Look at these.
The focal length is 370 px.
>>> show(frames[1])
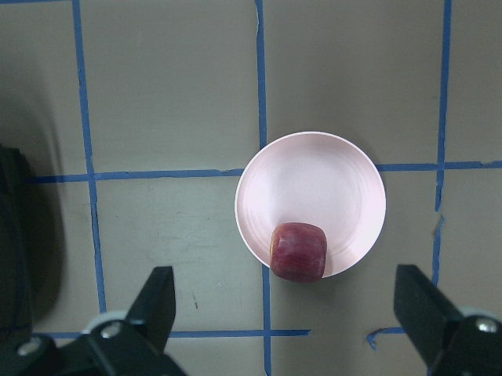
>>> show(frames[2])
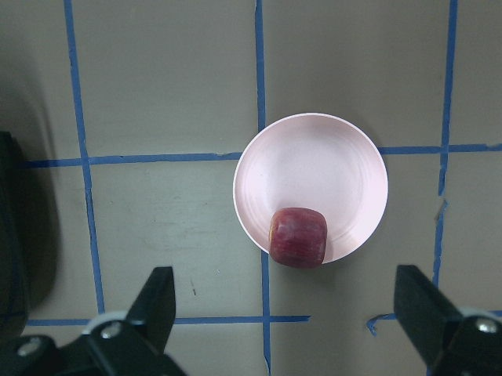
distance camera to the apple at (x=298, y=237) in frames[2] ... 42.9 cm
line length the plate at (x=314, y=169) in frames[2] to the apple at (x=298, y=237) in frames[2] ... 10.1 cm
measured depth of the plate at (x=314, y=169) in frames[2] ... 48.1 cm
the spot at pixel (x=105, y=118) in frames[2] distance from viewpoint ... 47.7 cm
